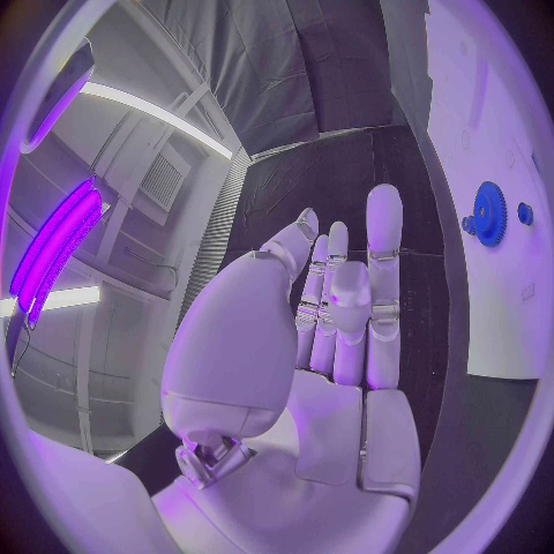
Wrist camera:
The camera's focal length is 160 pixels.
**Give an estimate of the distance between pixel (411, 257) and pixel (171, 283).
1) 7.0 feet
2) 10.6 feet**
1

**Determine whether pixel (184, 269) is located at a distance greater than 3.9 feet from the camera.
1) Yes
2) No**
1

**Pick the nearer of pixel (157, 234) and pixel (411, 257).
1) pixel (411, 257)
2) pixel (157, 234)**
1

**Please tell me the depth of pixel (281, 212) as seen from the camera.
1) 1.7 feet
2) 3.3 feet**
2

